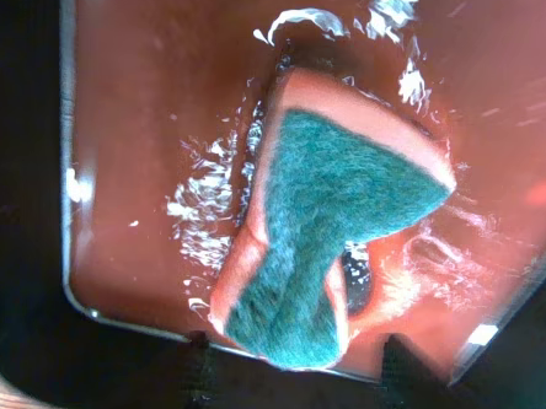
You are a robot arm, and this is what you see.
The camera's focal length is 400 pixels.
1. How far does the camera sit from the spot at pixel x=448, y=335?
160 millimetres
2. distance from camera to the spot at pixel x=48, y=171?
129 millimetres
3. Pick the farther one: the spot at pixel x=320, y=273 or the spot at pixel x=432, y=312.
The spot at pixel x=432, y=312
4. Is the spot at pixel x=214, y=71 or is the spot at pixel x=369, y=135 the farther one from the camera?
The spot at pixel x=214, y=71
